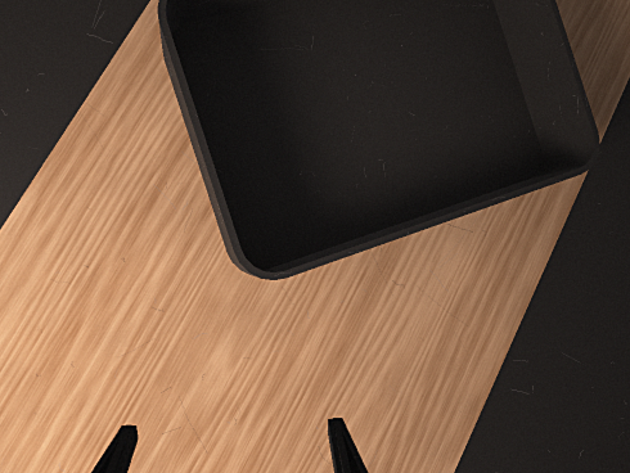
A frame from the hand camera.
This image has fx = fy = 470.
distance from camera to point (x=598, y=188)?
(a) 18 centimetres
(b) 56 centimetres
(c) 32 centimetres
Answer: c
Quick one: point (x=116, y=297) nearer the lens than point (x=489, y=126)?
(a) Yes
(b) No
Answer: a
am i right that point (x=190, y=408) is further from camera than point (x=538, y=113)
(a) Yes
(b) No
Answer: b
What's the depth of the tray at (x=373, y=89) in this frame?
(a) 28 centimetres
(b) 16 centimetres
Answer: a
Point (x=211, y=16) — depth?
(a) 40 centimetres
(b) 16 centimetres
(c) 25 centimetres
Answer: c
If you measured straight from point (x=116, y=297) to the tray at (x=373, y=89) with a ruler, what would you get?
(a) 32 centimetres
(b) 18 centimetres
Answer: b
